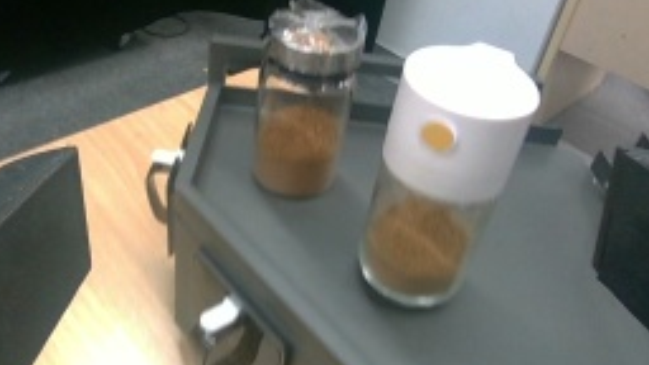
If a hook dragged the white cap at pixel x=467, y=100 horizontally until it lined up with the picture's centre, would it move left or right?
left
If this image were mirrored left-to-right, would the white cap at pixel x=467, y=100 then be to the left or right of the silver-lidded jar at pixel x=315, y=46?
left
